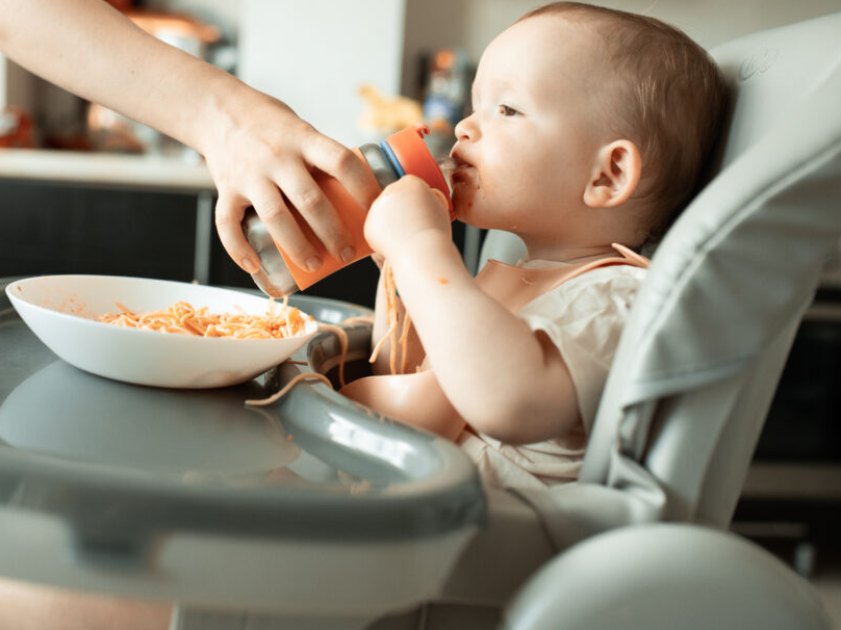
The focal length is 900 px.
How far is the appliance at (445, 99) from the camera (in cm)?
265.8
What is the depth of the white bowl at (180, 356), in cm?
66.0
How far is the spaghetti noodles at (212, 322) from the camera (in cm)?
76.5
